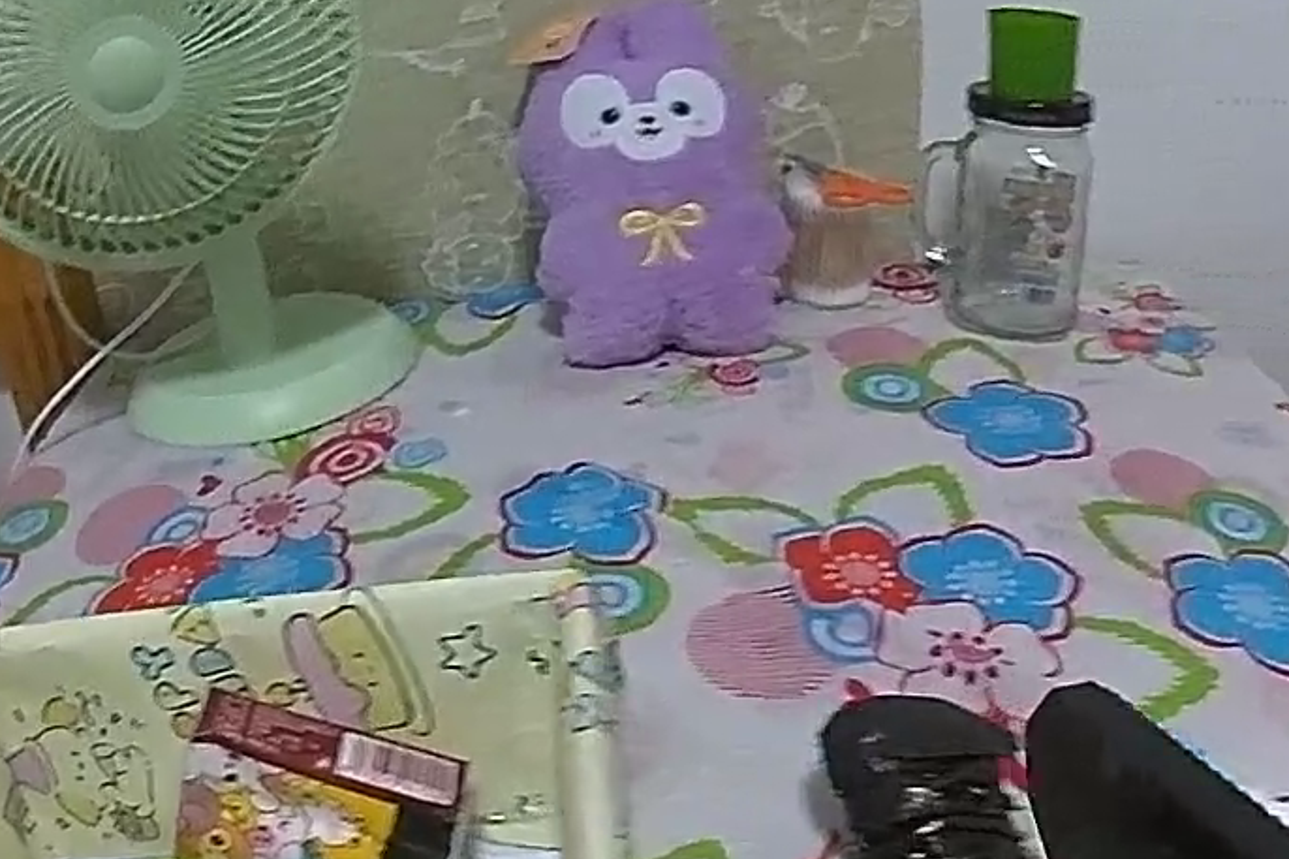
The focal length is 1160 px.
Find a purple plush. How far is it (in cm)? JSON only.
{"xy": [652, 183], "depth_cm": 59.4}
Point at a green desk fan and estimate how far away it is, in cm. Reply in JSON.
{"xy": [147, 109], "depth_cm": 43.6}
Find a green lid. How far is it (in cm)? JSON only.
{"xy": [1032, 57], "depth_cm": 55.0}
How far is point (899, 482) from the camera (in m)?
0.51
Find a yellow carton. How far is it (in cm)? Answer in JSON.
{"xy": [322, 850], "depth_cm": 29.0}
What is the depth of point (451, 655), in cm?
29.8
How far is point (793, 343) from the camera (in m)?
0.64
